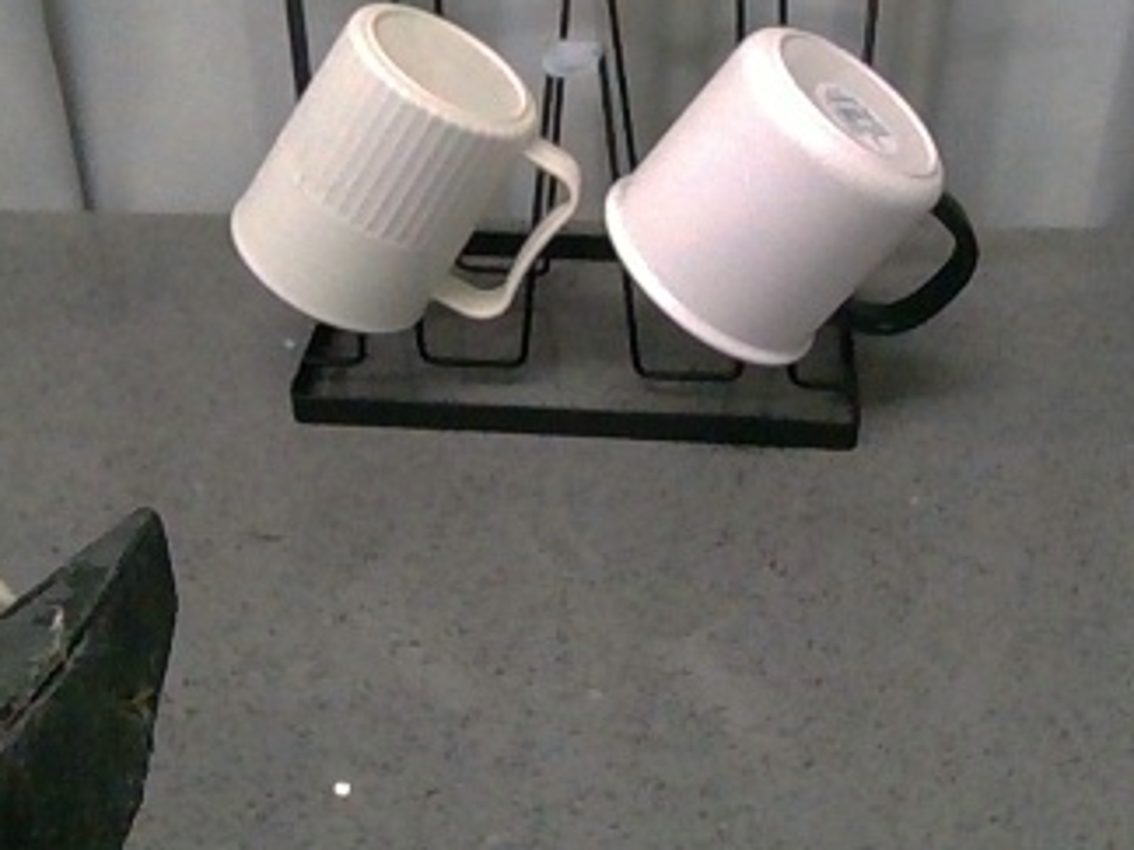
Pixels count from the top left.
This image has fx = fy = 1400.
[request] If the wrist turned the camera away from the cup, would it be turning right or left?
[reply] left
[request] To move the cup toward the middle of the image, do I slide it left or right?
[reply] left
